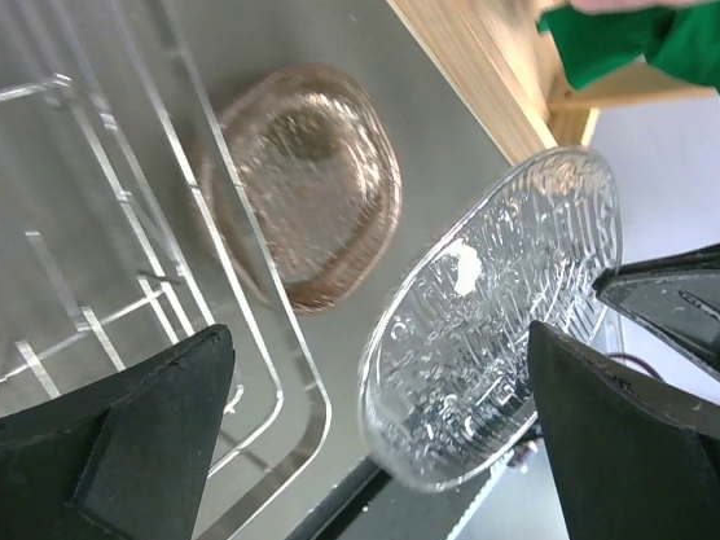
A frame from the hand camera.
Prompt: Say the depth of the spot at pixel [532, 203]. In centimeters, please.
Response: 17.9

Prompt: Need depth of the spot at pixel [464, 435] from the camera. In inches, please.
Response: 8.1

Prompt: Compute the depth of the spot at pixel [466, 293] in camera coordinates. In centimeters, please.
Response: 17.5

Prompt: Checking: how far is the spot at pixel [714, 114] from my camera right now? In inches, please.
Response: 23.0

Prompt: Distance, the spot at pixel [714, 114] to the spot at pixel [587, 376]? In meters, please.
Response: 0.646

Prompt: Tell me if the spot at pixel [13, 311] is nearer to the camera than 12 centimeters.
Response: no

